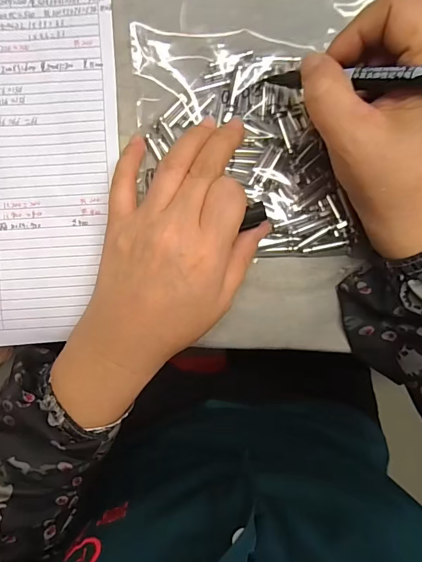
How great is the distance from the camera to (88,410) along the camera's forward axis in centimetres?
21.2

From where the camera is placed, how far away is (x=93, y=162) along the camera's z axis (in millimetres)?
238

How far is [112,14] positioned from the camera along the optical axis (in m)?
0.237

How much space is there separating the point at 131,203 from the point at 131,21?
0.355 feet

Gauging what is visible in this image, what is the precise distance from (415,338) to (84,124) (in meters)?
0.230

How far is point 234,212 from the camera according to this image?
20.8cm

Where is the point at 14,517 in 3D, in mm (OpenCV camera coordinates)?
(-111, 134, 211)

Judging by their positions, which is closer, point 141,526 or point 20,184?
point 141,526

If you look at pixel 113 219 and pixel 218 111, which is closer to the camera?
pixel 113 219

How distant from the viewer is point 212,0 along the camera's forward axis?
24.9cm

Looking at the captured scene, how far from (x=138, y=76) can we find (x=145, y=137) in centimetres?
3.7

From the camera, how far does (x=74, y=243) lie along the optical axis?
242mm

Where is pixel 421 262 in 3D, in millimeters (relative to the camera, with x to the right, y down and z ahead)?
(105, -9, 214)

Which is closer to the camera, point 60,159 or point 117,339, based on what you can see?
point 117,339

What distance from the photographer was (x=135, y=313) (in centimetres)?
20.7

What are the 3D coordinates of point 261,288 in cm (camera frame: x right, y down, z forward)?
(3.1, 0.5, 25.8)

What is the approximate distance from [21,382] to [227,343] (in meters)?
0.127

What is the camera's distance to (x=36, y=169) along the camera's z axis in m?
0.235

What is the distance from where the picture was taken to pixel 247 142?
0.818ft

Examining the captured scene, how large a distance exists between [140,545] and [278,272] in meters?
0.171

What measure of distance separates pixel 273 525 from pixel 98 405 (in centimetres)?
10.8
